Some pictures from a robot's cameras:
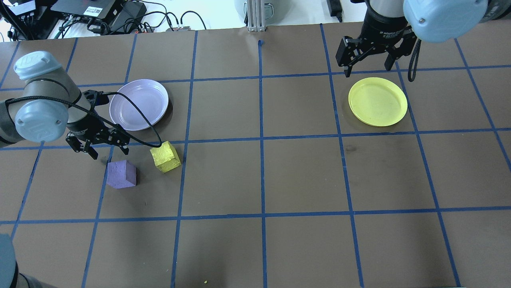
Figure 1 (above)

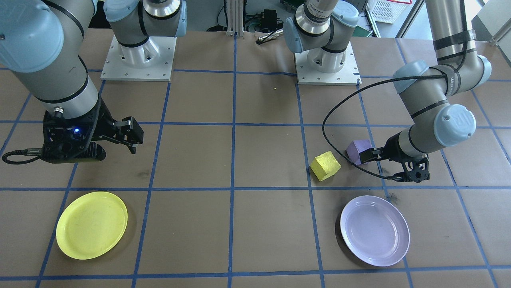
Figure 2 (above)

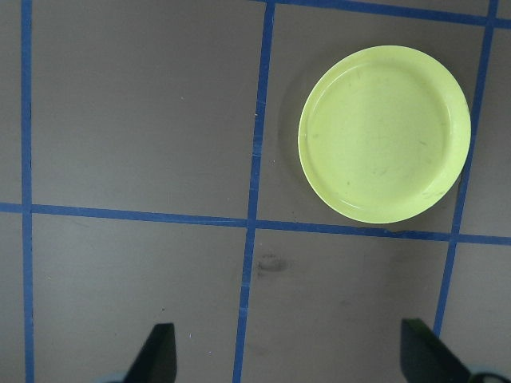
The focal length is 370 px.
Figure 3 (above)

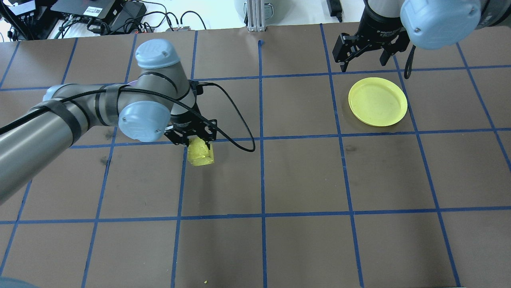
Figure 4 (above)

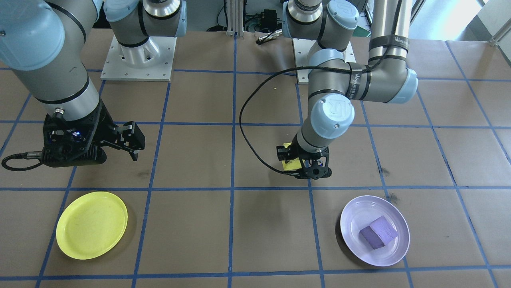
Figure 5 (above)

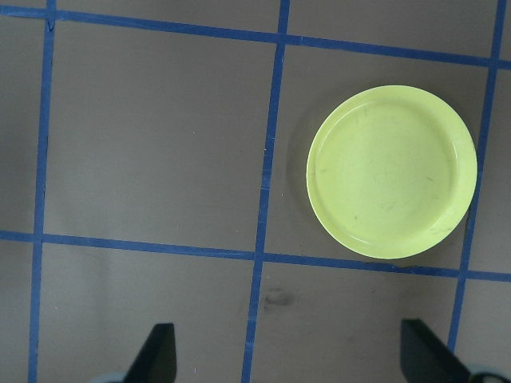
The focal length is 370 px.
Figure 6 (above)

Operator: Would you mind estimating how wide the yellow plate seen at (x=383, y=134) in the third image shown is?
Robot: ~184 mm
